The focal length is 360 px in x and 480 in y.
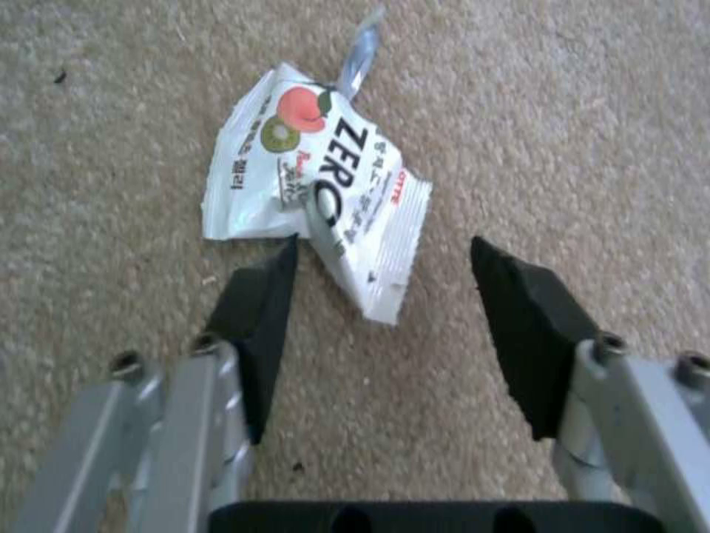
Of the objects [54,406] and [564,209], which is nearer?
[54,406]

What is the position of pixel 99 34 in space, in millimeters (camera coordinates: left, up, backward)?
(103, 67, -143)

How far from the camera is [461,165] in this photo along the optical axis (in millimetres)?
161

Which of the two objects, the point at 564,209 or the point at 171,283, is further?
the point at 564,209

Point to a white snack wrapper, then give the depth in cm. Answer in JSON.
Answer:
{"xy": [319, 186], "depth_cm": 13.0}

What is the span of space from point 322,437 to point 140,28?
0.143 m

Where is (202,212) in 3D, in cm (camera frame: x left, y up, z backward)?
(5.6, 1.3, -13.1)

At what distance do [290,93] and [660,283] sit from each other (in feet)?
0.589

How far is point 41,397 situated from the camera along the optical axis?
105 millimetres

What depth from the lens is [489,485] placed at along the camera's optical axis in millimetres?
127

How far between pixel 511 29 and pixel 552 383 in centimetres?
16.7

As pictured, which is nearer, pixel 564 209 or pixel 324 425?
pixel 324 425

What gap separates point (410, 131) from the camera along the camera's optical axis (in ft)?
0.527

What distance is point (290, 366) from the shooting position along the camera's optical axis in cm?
12.5

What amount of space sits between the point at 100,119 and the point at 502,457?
0.176 meters

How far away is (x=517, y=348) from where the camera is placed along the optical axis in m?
0.097

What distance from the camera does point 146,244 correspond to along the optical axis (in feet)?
0.404

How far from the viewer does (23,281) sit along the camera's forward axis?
11.2cm
